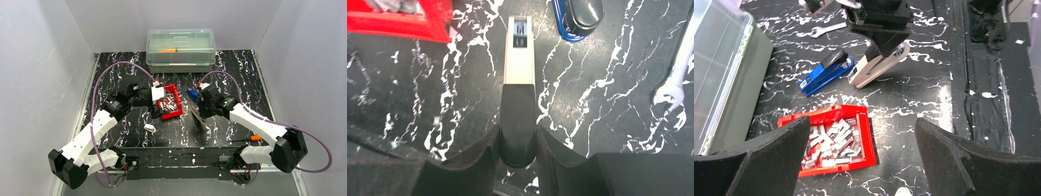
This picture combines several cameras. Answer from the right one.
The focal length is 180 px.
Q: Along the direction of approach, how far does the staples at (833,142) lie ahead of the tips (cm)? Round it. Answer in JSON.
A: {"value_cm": 10}
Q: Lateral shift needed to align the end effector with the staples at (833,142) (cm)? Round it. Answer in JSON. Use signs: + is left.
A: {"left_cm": 7}
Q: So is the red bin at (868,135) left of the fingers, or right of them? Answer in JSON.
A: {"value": "right"}
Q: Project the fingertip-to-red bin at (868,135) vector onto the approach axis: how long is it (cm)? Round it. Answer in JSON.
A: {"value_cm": 10}
